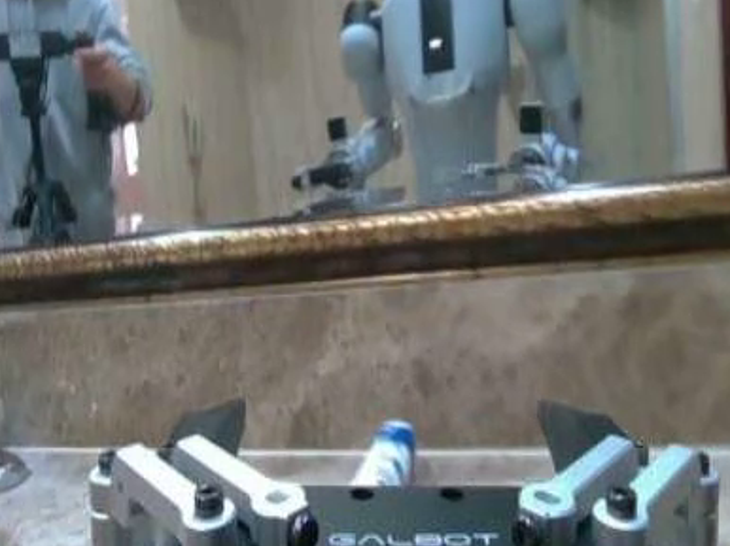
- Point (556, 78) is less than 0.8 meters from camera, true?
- no
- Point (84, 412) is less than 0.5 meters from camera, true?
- no
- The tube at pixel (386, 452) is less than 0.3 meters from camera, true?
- no
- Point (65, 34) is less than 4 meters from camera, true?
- yes
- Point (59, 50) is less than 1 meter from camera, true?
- no
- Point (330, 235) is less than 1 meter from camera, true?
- yes
